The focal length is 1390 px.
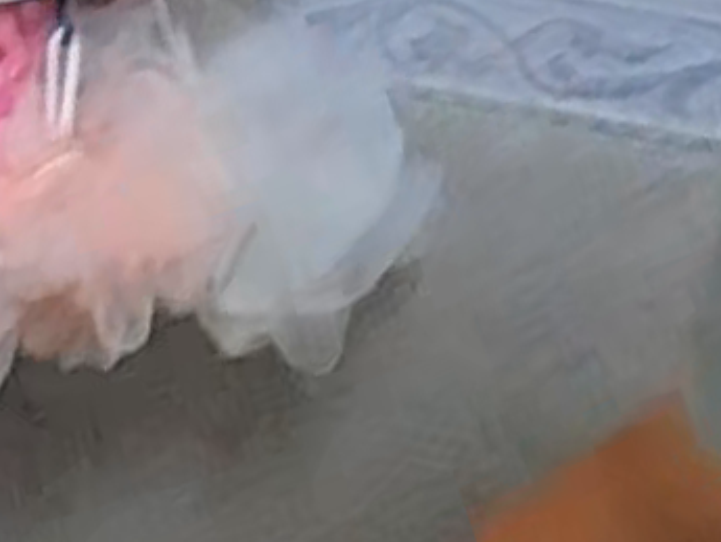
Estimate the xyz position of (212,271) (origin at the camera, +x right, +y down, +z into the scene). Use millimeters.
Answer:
(-71, 0, 659)

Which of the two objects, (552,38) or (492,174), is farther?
(492,174)

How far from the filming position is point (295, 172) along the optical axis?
2.157 ft

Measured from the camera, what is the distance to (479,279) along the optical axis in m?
0.888

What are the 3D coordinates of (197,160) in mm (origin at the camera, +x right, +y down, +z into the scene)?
(-75, -51, 634)

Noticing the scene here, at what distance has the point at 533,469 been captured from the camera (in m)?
0.983

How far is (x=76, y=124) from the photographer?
62.1 cm

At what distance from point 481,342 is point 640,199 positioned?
0.541ft

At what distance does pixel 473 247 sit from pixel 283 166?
245mm

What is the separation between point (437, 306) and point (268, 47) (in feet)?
1.001

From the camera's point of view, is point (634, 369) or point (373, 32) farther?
point (634, 369)

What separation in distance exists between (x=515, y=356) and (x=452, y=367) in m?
0.045

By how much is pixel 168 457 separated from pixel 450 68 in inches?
16.28

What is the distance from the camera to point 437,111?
2.538ft

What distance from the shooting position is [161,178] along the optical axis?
62.9 cm

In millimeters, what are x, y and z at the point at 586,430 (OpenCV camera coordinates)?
(151, 106, 951)

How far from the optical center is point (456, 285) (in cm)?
89.5

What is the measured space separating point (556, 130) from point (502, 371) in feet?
0.705

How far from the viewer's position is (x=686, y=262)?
2.756ft

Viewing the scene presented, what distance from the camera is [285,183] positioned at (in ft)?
2.152

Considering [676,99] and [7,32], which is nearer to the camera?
[7,32]

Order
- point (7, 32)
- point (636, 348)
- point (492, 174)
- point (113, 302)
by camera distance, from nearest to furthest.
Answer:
point (7, 32)
point (113, 302)
point (492, 174)
point (636, 348)

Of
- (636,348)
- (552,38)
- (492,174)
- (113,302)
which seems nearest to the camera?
(113,302)
